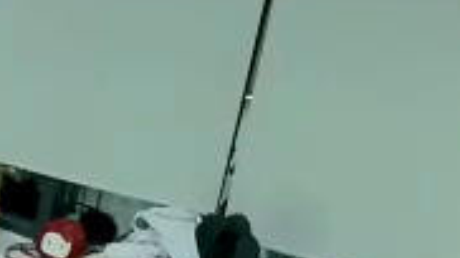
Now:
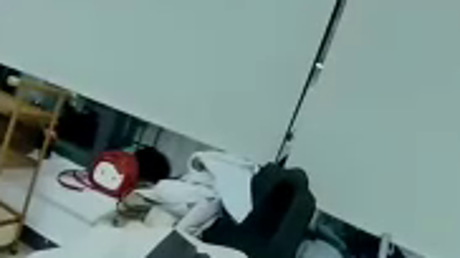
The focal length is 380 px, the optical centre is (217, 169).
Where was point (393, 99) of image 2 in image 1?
[317, 135]
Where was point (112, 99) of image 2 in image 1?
[48, 171]
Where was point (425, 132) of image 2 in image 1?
[352, 160]
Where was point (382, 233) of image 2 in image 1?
out of view
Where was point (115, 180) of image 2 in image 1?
[63, 249]
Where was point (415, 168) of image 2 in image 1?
[348, 195]
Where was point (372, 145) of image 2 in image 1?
[305, 180]
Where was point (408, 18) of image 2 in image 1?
[321, 57]
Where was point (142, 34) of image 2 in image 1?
[72, 101]
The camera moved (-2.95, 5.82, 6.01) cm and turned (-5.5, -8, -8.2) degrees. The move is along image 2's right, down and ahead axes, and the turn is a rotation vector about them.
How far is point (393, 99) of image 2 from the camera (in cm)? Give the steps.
Same point in image 1: (317, 135)
Lens distortion: too large to triangulate
Estimated depth ≈ 138.6 cm
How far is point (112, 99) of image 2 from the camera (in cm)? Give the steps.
Same point in image 1: (48, 171)
Lens distortion: too large to triangulate
Estimated depth ≈ 170.9 cm
